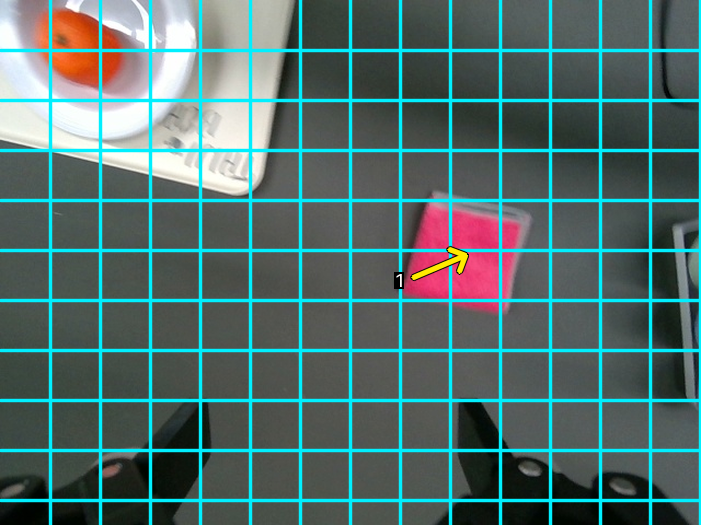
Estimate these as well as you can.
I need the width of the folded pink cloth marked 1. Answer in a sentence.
In reality, the folded pink cloth marked 1 is 12.0 cm wide.
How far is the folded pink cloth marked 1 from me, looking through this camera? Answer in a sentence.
Seen from the camera, the folded pink cloth marked 1 lies at a depth of 47.4 cm.
